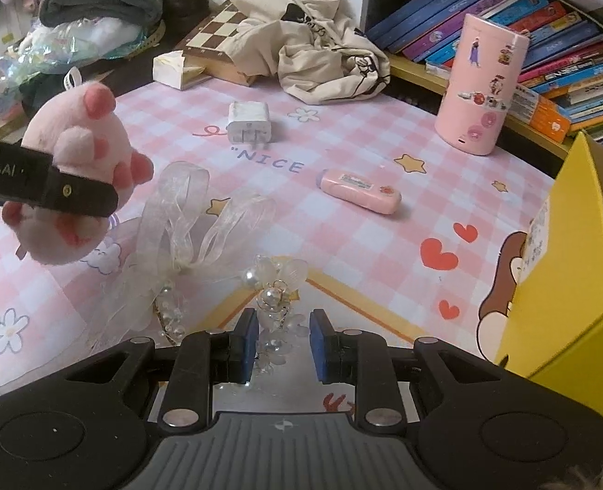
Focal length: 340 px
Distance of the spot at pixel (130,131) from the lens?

In this image, the depth of the spot at pixel (130,131) is roughly 351 millimetres.

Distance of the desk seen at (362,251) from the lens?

In this image, the depth of the desk seen at (362,251) is roughly 257 millimetres.

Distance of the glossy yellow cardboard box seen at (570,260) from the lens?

In this image, the depth of the glossy yellow cardboard box seen at (570,260) is roughly 150 millimetres.

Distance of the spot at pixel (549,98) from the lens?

In this image, the depth of the spot at pixel (549,98) is roughly 388 millimetres.

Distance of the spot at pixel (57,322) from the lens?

In this image, the depth of the spot at pixel (57,322) is roughly 187 millimetres.

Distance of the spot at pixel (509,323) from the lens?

In this image, the depth of the spot at pixel (509,323) is roughly 212 millimetres.

